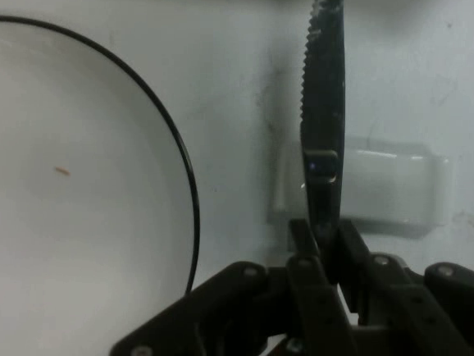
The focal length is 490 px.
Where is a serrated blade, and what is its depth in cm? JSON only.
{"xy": [322, 128], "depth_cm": 17.0}
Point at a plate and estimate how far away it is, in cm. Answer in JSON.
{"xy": [88, 214], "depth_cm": 22.3}
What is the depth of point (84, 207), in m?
0.224
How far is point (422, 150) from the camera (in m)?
0.225
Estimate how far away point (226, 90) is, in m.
0.232
